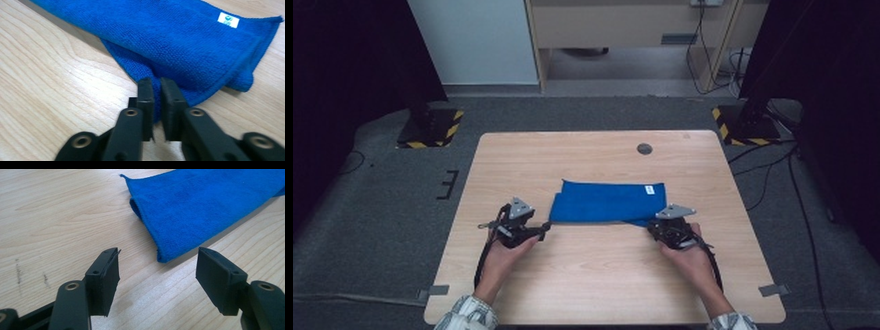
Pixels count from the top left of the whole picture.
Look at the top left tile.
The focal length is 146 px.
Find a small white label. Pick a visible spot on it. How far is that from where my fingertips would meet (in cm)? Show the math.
Where the fingertips would meet: pixel (153, 91), depth ≈ 11.2 cm
Small white label: pixel (228, 19), depth ≈ 15.6 cm
Forward = object depth - fingertip depth = 15.6 - 11.2 = 4.4 cm
Right of the fingertips ≈ 8.4 cm
Down from the fingertips ≈ -7.4 cm
Straight-line distance = √(forward² + right² + down²) = √(4.4² + 8.4² + (-7.4)²) = 12.0 cm
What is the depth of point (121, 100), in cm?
11.4
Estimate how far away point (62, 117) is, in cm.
10.7
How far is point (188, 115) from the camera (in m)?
0.066
